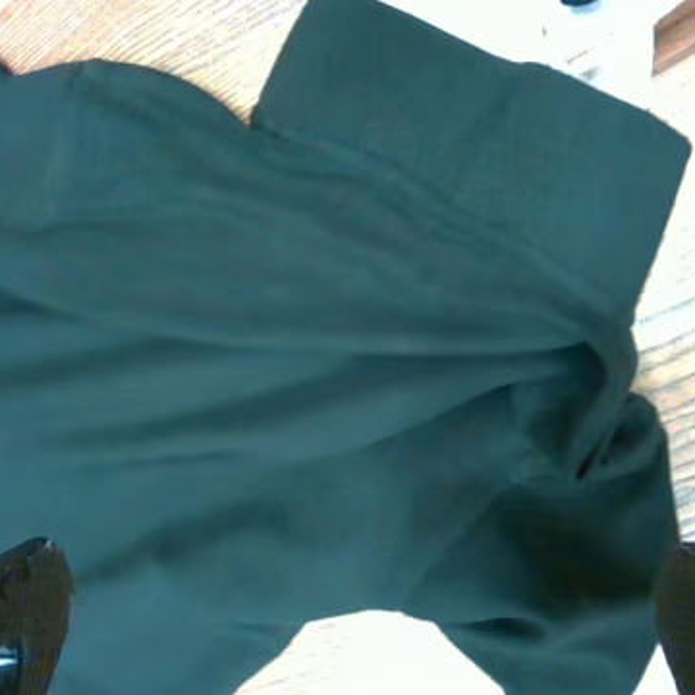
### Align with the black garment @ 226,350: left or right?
left

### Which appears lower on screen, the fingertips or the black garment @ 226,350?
the fingertips

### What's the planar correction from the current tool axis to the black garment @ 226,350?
left: 6.5cm; down: 5.5cm

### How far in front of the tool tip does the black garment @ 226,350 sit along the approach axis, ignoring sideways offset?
about 19.7cm

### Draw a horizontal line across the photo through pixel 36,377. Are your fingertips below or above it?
below

